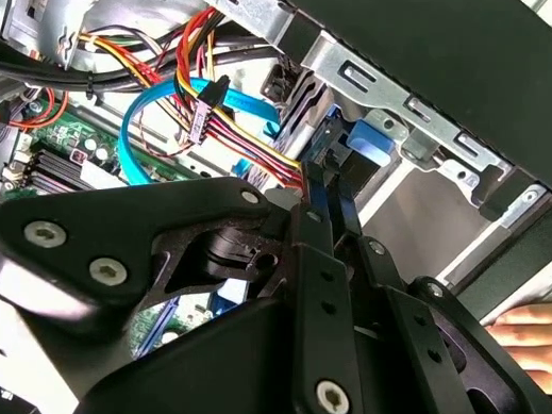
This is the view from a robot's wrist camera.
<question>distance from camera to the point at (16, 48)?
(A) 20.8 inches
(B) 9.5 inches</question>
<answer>(B) 9.5 inches</answer>
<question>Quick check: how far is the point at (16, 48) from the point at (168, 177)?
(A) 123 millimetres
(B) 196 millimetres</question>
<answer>(A) 123 millimetres</answer>
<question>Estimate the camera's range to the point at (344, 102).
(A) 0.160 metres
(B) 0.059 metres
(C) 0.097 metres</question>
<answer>(A) 0.160 metres</answer>
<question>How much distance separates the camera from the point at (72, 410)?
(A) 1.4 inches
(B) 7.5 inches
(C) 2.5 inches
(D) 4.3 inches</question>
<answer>(C) 2.5 inches</answer>
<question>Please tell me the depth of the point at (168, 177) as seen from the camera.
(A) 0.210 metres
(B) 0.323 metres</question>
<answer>(B) 0.323 metres</answer>
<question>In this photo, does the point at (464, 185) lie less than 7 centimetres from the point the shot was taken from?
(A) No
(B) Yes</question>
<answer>(A) No</answer>
